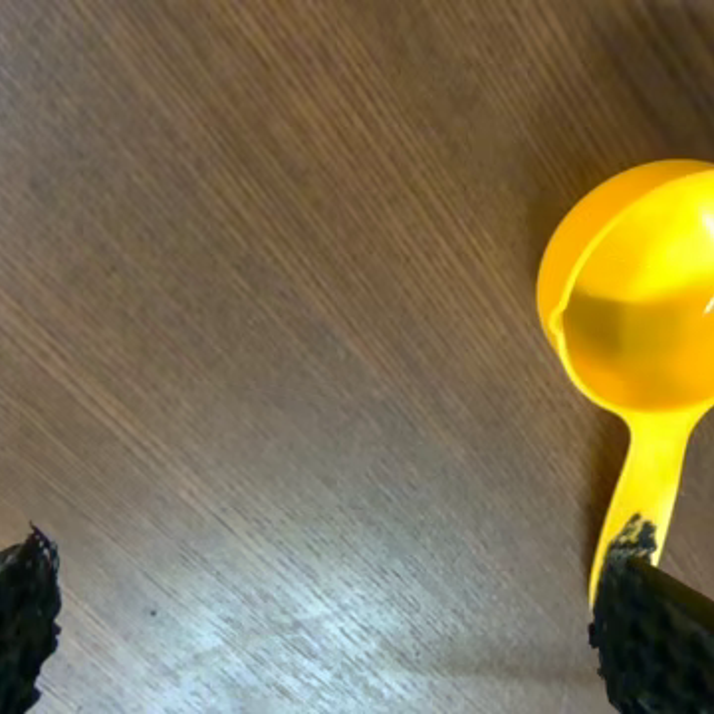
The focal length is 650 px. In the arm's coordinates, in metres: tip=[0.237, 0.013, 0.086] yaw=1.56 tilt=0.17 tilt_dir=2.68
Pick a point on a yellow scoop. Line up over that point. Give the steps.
Yellow scoop: at (683, 284)
Spot straight below the gripper: (309, 372)
Gap right in the picture ≈ 0.105 m
Gap up in the picture ≈ 0.029 m
Picture right, in the arm's axes = (cos(yaw), sin(yaw)) = (cos(1.56), sin(1.56)) = (0.011, 1.000)
Picture up, in the arm's axes = (-sin(yaw), cos(yaw)) = (-1.000, 0.011)
Move = gap right * picture right + gap up * picture up = 0.105 * (0.011, 1.000) + 0.029 * (-1.000, 0.011) = (-0.028, 0.105) m
New position = tip + move = (0.237, 0.013) + (-0.028, 0.105) = (0.209, 0.118) m
Distance to move = sqrt((-0.028)^2 + 0.105^2) = 0.109 m
Lined up before moving (within 0.02 m)? 0.109 >= 0.02, so no
